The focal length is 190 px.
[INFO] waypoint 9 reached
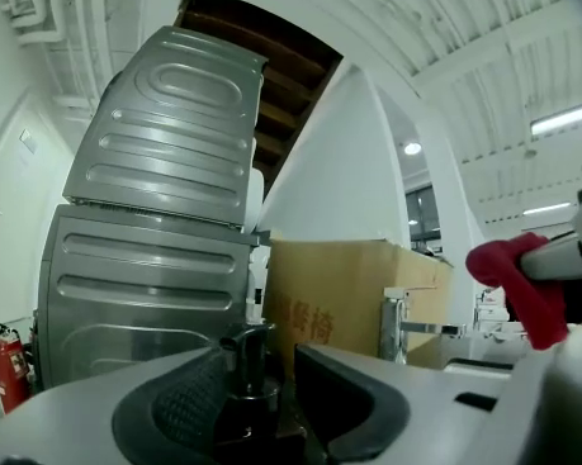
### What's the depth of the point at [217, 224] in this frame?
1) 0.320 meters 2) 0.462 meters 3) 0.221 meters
2) 0.462 meters

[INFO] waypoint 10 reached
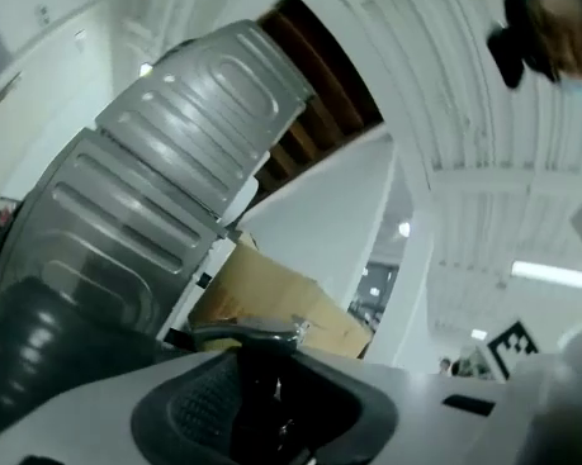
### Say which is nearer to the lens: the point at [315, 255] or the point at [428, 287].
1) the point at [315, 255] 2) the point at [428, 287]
1) the point at [315, 255]

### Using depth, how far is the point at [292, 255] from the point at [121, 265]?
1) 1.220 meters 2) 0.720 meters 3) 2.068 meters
1) 1.220 meters

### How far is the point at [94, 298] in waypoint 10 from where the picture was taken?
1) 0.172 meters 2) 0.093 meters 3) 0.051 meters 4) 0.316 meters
4) 0.316 meters

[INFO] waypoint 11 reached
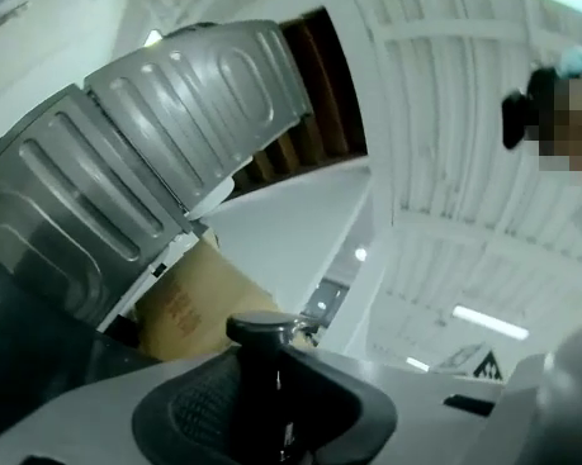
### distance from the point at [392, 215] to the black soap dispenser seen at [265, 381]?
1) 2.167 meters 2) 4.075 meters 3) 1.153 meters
1) 2.167 meters

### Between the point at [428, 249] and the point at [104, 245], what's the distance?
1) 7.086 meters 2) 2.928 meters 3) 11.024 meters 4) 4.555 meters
2) 2.928 meters

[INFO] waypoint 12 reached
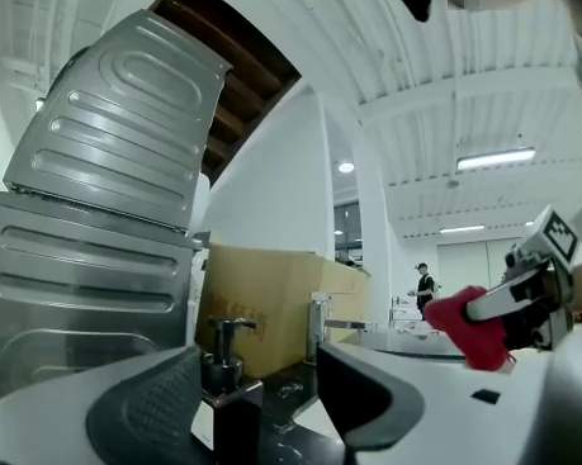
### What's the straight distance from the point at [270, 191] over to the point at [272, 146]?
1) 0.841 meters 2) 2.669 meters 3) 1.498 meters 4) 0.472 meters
4) 0.472 meters

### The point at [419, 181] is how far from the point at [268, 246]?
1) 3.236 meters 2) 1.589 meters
1) 3.236 meters

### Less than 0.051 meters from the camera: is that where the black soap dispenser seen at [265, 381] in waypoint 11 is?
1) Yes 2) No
2) No

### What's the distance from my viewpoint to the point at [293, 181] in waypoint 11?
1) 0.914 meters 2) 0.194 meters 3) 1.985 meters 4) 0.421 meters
3) 1.985 meters

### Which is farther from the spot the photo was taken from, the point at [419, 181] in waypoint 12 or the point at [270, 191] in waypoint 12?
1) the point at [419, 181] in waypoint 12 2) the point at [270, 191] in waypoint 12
1) the point at [419, 181] in waypoint 12

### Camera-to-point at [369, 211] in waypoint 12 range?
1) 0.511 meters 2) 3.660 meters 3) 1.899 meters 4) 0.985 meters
3) 1.899 meters

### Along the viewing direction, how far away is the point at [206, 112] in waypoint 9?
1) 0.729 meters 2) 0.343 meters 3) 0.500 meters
3) 0.500 meters

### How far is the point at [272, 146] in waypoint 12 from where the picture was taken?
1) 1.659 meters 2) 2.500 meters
1) 1.659 meters

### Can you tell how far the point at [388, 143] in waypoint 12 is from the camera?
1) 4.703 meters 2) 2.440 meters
2) 2.440 meters

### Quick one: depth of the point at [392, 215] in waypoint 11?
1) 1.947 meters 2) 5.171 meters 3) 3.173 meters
1) 1.947 meters

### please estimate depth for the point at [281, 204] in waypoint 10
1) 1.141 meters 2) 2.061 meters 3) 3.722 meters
2) 2.061 meters

